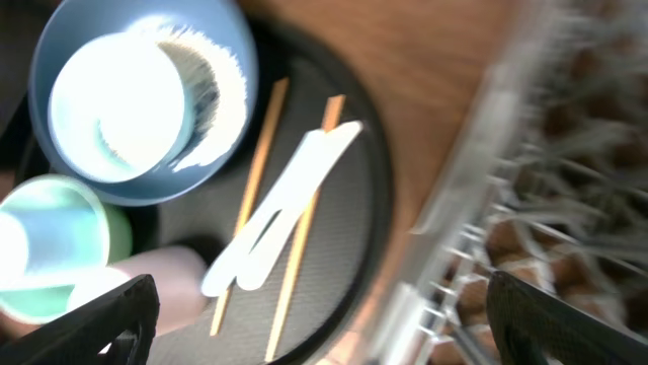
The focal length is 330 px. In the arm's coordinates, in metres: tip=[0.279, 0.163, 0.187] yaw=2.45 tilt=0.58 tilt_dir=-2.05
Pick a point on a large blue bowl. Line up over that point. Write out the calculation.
Large blue bowl: at (84, 19)
Spot straight below the gripper: (352, 252)
Gap right in the image ~ -0.235 m
Gap up in the image ~ 0.202 m
Image right, in the arm's axes = (cos(yaw), sin(yaw)) = (cos(2.45), sin(2.45)) = (-0.770, 0.638)
Image up, in the arm's axes = (-sin(yaw), cos(yaw)) = (-0.638, -0.770)
Move = gap right * image right + gap up * image up = -0.235 * (-0.770, 0.638) + 0.202 * (-0.638, -0.770) = (0.052, -0.305) m
New position = tip + move = (0.279, 0.163) + (0.052, -0.305) = (0.331, -0.142) m
Length of the move = sqrt(0.052**2 + (-0.305)**2) = 0.309 m
Lined up before the move (within 0.02 m)? 0.309 >= 0.02, so no
